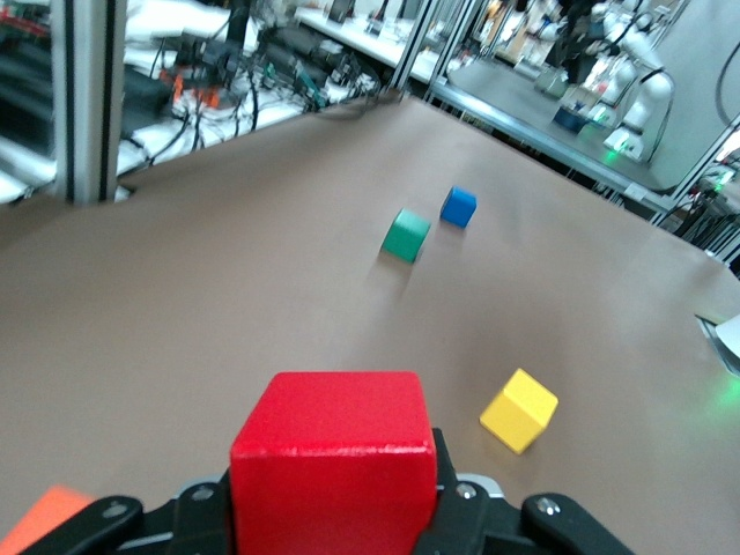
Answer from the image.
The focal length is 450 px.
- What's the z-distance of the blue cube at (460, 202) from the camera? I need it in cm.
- Close to 79.0 centimeters.
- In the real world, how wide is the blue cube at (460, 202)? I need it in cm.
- The blue cube at (460, 202): about 5.4 centimeters.
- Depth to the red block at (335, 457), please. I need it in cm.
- I'd say 10.0 centimeters.
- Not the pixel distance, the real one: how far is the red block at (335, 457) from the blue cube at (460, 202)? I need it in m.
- My estimate is 0.730 meters.
